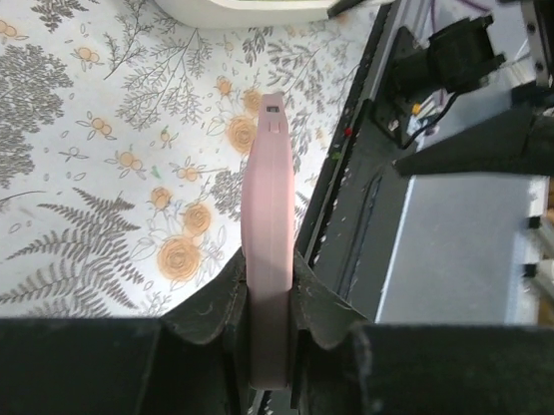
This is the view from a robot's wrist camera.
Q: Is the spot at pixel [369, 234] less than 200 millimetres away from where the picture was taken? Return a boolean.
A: false
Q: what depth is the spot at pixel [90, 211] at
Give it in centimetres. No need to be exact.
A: Around 31 centimetres.
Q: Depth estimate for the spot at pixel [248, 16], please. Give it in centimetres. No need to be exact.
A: That's 36 centimetres.
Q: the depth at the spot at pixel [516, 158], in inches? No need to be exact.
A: Estimated at 7 inches.
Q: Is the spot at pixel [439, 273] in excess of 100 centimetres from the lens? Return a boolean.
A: false
